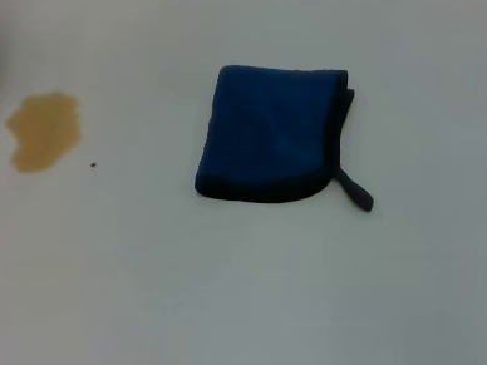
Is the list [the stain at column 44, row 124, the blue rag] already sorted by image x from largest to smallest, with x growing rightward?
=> no
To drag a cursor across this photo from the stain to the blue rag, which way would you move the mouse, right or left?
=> right
